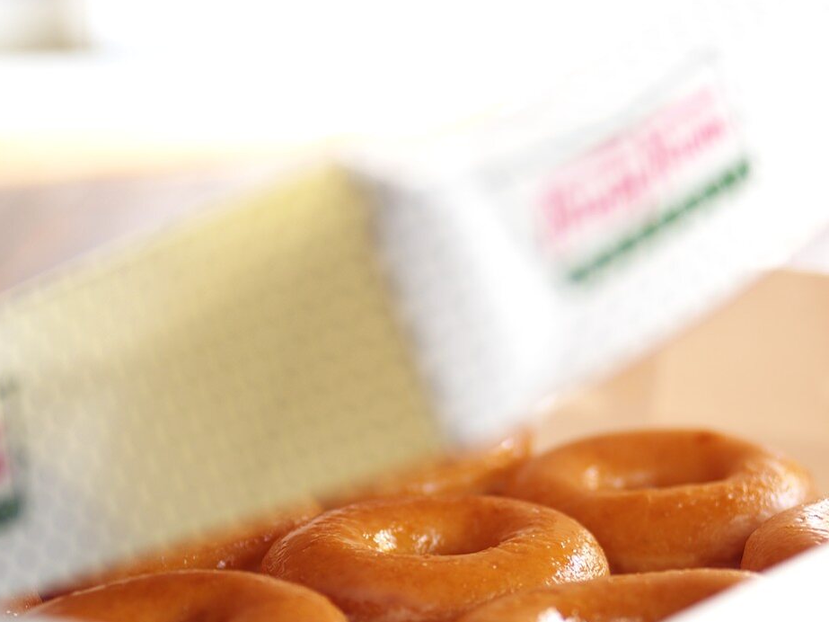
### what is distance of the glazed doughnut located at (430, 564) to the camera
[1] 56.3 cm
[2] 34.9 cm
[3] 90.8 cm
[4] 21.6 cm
1

